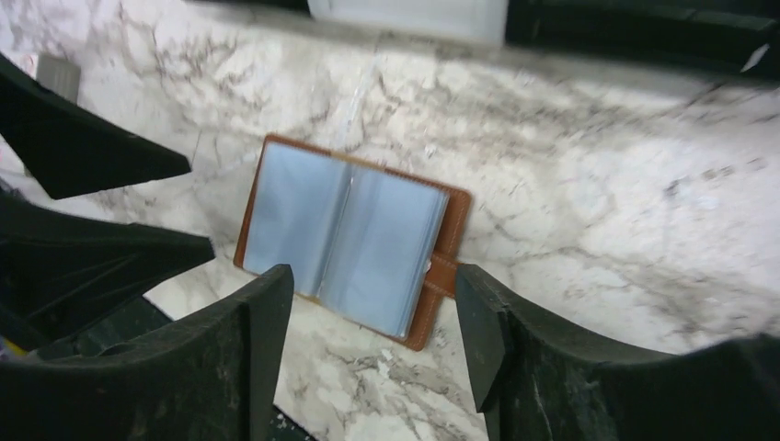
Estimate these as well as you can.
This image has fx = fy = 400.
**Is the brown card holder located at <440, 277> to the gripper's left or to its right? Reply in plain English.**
Relative to the end effector, the brown card holder located at <440, 277> falls on the right.

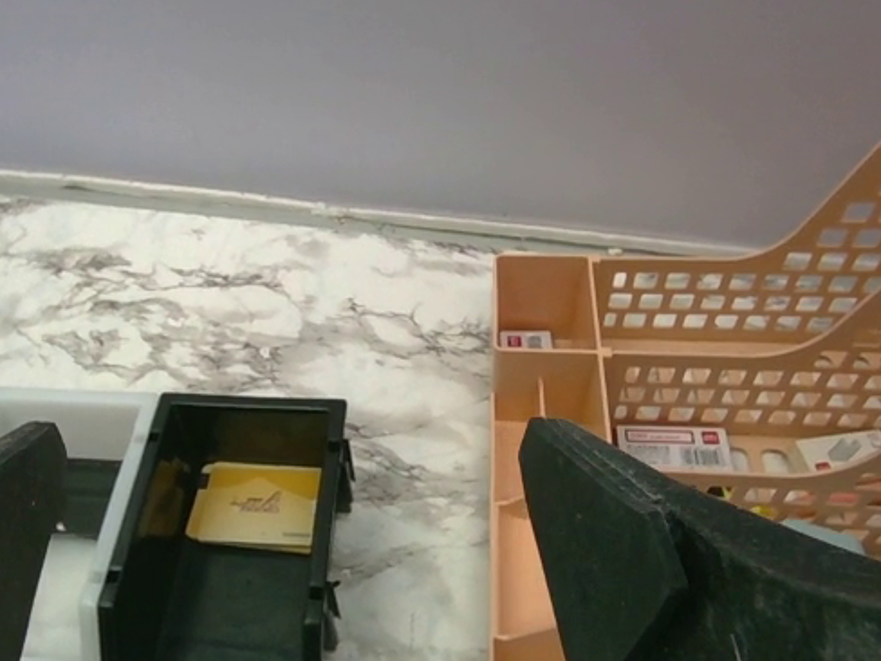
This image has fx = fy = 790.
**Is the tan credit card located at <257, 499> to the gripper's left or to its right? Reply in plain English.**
Relative to the end effector, the tan credit card located at <257, 499> falls on the left.

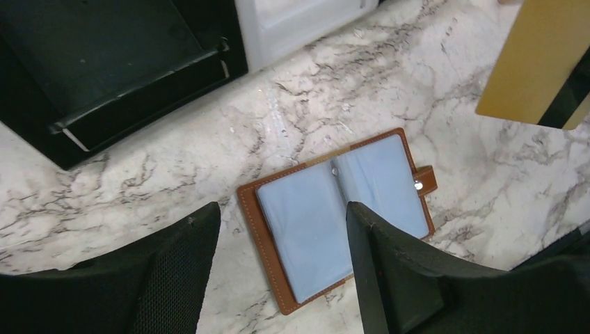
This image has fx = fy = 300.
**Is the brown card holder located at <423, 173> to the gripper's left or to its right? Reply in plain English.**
Relative to the end effector, the brown card holder located at <423, 173> falls on the right.

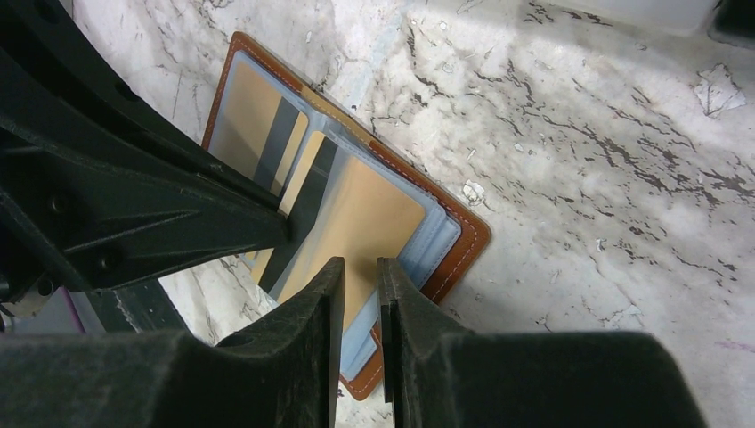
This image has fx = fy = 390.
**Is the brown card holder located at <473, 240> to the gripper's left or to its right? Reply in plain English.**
Relative to the end effector, the brown card holder located at <473, 240> falls on the right.

